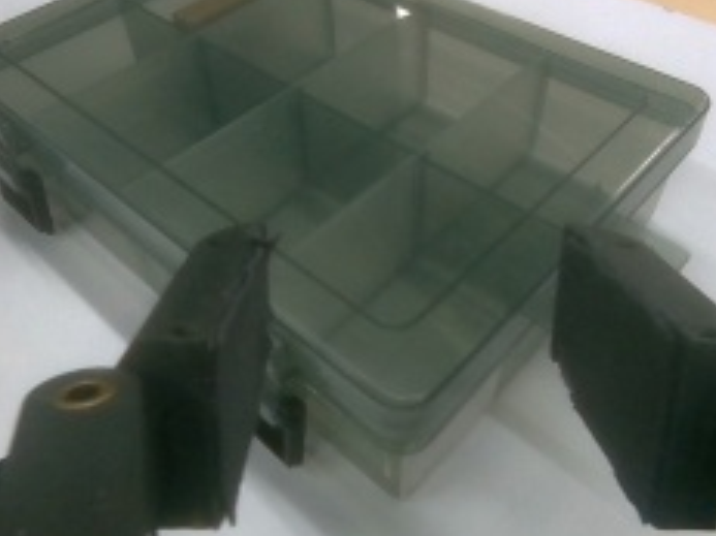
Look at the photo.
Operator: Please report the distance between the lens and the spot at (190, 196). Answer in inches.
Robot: About 6.7 in.
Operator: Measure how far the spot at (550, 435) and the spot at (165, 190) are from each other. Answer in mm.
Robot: Close to 116 mm.
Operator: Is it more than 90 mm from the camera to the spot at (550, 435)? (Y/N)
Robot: Y.
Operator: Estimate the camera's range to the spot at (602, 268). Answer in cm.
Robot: The camera is 8.8 cm from the spot at (602, 268).
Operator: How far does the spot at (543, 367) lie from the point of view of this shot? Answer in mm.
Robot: It's 186 mm away.
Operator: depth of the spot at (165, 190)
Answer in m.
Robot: I'd estimate 0.171 m.
